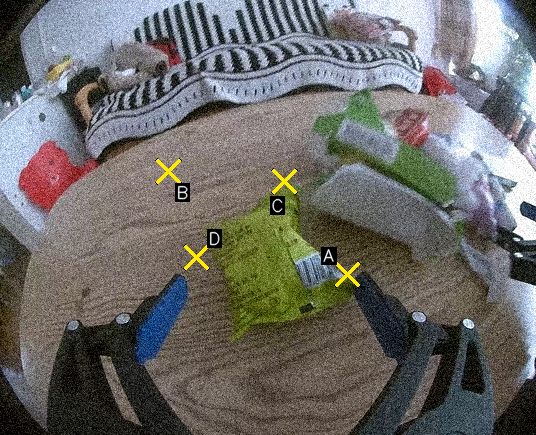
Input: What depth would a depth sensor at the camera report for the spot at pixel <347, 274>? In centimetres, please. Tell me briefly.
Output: Its depth is about 13.4 centimetres.
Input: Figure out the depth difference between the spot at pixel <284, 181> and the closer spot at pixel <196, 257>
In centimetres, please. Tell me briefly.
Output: The spot at pixel <284, 181> is farther by 3.6 centimetres.
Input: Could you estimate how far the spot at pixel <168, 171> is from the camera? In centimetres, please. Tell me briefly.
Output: Its depth is about 24.1 centimetres.
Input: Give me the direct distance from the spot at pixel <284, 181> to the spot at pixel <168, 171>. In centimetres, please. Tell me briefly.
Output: Roughly 15.6 centimetres.
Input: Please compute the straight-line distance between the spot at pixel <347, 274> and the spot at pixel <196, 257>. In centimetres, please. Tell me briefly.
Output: Best guess: 11.7 centimetres.
